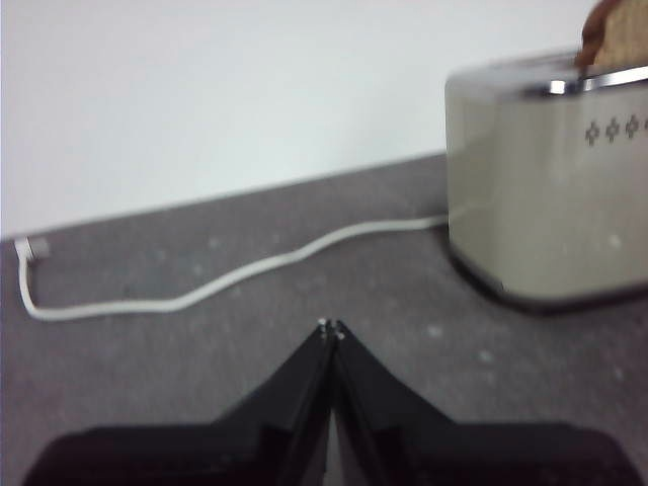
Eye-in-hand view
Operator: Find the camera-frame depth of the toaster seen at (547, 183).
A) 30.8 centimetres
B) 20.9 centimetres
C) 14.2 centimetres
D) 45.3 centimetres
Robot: A
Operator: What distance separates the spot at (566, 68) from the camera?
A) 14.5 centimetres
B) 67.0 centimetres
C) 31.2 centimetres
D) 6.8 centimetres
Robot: C
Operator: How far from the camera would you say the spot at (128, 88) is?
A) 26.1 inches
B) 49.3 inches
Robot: A
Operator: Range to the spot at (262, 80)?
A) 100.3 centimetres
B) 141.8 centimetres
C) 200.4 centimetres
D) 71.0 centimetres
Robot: D
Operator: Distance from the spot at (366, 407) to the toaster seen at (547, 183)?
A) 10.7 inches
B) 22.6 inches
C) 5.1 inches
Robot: A
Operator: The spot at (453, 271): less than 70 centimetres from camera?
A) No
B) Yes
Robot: B
